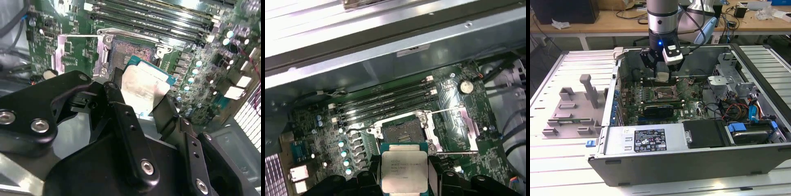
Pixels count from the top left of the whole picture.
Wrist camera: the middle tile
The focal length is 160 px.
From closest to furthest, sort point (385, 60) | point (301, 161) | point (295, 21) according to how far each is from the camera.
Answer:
1. point (385, 60)
2. point (301, 161)
3. point (295, 21)

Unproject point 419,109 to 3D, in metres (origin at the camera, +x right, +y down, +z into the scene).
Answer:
(0.038, 0.013, 0.249)

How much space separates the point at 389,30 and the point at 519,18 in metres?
0.09

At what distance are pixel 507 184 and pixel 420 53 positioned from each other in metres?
0.24

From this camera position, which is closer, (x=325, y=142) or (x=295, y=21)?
(x=325, y=142)

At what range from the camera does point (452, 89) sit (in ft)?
0.83

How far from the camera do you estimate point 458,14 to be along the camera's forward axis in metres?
0.10

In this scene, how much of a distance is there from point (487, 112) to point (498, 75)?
0.07m

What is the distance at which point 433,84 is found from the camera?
236 millimetres

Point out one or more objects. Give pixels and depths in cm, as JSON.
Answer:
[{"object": "case wall", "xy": [400, 49], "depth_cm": 10.2}, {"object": "open socket", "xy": [401, 134], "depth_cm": 24.4}, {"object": "cpu", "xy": [404, 168], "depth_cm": 15.1}]

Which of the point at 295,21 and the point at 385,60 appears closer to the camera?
the point at 385,60

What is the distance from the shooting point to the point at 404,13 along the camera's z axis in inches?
10.97

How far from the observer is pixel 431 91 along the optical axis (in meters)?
0.23

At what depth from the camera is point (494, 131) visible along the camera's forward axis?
9.77 inches

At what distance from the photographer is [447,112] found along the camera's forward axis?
0.25 m

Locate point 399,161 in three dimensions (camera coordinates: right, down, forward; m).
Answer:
(0.004, 0.057, 0.151)

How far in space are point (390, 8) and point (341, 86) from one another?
6.62 inches

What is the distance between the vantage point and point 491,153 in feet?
0.81
